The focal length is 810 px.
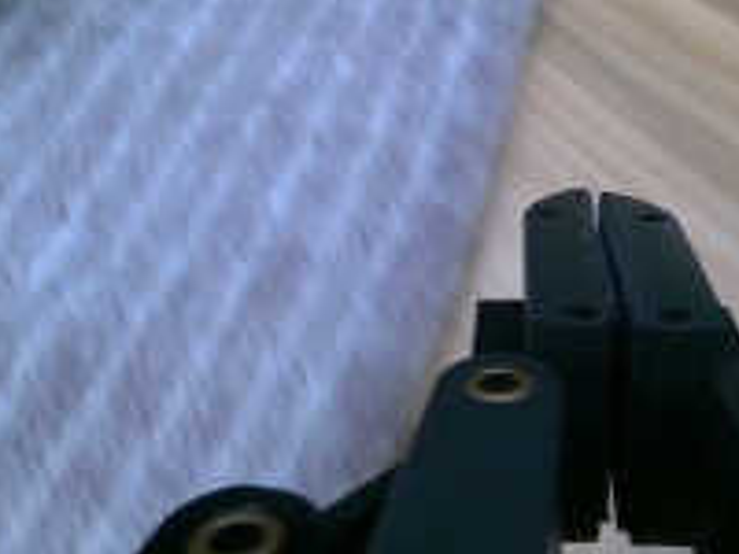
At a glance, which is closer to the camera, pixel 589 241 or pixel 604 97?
pixel 589 241

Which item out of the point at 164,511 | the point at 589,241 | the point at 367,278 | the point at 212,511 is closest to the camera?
the point at 212,511

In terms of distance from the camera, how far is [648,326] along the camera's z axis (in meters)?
0.073

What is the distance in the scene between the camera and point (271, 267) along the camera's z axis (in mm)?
165

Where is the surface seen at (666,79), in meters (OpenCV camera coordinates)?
(0.074, -0.050, 0.190)

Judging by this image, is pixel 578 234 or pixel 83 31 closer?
pixel 578 234

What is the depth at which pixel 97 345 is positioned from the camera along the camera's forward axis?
0.161 m

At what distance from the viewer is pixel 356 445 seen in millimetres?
136

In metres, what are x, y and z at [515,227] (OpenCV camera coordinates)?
(0.031, -0.011, 0.170)

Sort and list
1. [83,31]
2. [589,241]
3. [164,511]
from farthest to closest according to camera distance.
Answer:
[83,31], [164,511], [589,241]

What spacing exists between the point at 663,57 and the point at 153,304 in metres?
0.134

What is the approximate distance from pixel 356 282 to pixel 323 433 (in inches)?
1.33

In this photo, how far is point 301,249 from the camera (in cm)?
16.6

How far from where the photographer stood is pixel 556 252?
9.1 cm

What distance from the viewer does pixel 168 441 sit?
0.148 metres

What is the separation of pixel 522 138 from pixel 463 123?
15mm

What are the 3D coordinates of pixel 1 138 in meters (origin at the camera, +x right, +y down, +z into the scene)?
(-0.080, -0.031, 0.196)

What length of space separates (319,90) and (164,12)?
53 mm

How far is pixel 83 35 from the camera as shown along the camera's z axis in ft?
0.703

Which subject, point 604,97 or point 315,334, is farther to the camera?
point 604,97

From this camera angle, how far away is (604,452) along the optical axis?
0.079 meters

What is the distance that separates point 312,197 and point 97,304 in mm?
45

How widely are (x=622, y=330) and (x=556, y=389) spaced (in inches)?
0.50
